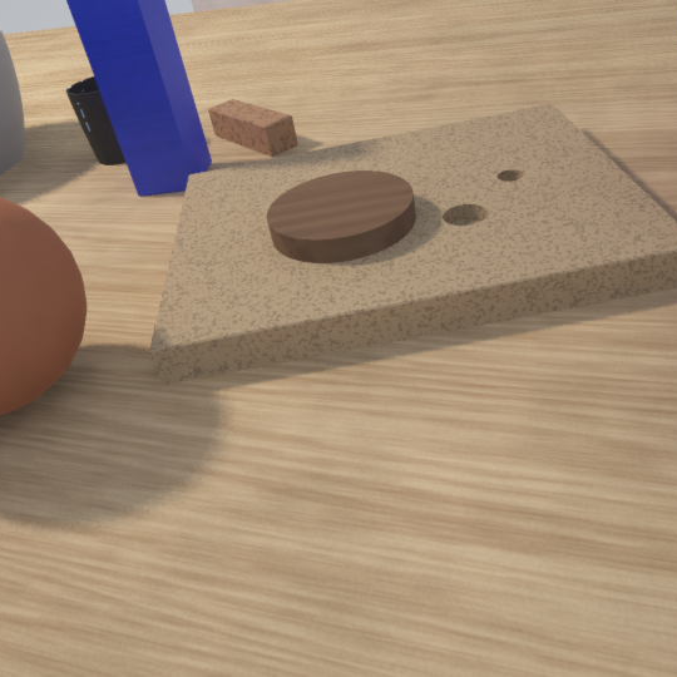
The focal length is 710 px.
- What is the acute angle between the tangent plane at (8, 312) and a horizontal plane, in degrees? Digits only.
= 77
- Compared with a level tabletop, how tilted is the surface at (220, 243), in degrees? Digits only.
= 0
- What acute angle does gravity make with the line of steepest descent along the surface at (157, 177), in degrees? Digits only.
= 0
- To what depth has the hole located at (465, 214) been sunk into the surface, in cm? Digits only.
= 0.6
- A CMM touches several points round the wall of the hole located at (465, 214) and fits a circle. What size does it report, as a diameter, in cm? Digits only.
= 1.5
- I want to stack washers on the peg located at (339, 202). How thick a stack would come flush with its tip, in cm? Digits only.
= 0.9
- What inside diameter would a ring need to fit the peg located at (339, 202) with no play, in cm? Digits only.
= 5.2
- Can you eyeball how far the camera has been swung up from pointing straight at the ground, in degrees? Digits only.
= 54
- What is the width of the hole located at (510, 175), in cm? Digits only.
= 1.0
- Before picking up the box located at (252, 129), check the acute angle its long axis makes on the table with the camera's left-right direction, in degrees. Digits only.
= 52
